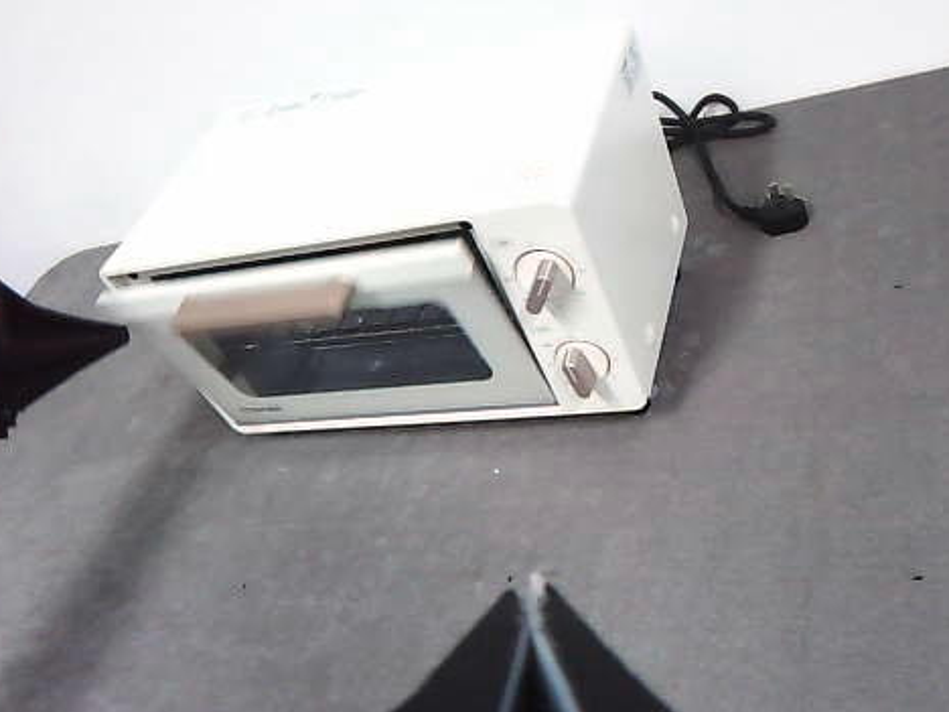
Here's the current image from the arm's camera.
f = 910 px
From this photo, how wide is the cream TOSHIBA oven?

About 0.256 m

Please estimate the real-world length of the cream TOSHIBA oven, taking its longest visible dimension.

About 0.429 m

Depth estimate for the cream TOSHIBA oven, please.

About 0.552 m

